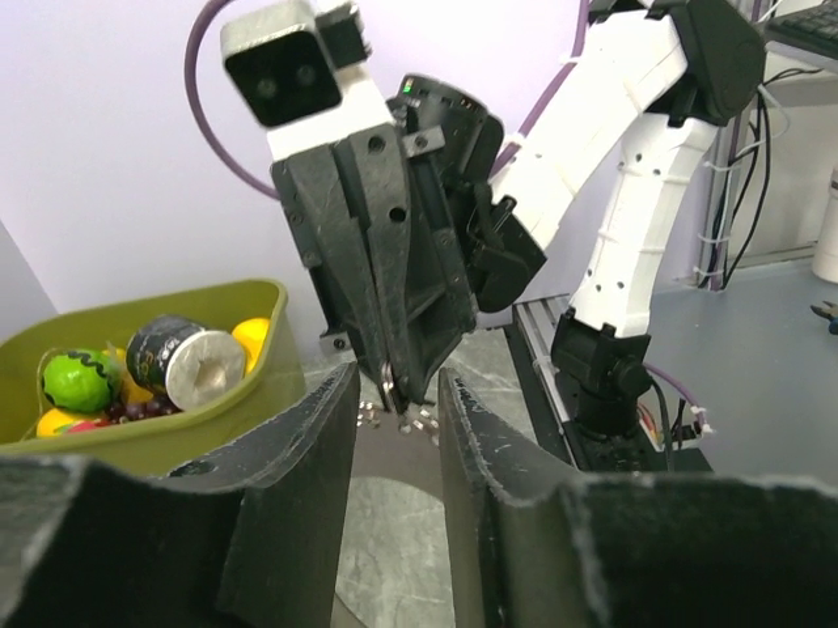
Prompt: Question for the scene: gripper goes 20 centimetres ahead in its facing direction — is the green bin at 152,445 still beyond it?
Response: no

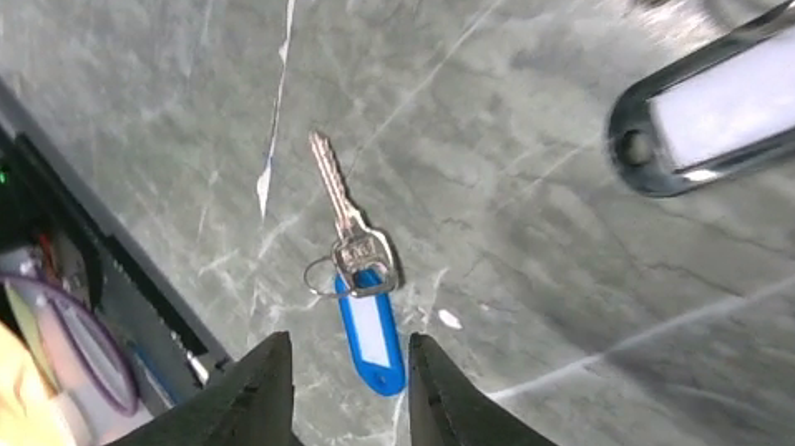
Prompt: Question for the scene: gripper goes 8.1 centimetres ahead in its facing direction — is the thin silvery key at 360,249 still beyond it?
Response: no

